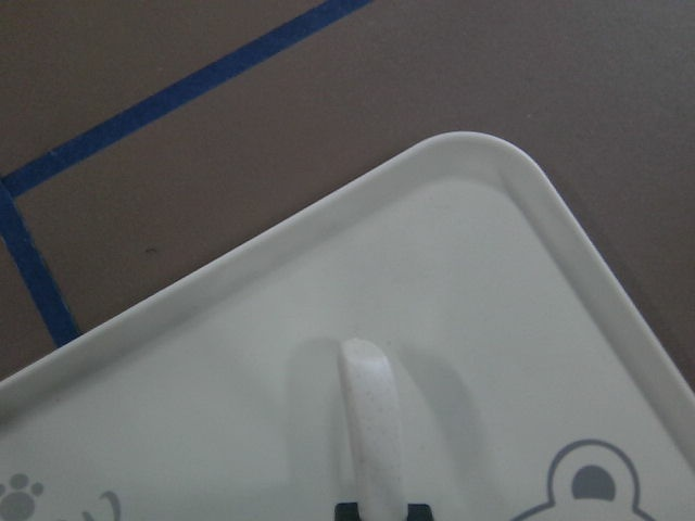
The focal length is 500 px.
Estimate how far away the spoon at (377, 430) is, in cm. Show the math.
Real size ≈ 1.6 cm
Opposite edges: (349, 434), (401, 427)
Size in the image = sqrt((401 - 349)^2 + (434 - 427)^2) = 52 px
Depth = focal length * real size / size in the image = 500 * 1.6 / 52 = 15.4 cm
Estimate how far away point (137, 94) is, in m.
0.203
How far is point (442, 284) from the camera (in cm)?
19.0
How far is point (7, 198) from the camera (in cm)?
19.4
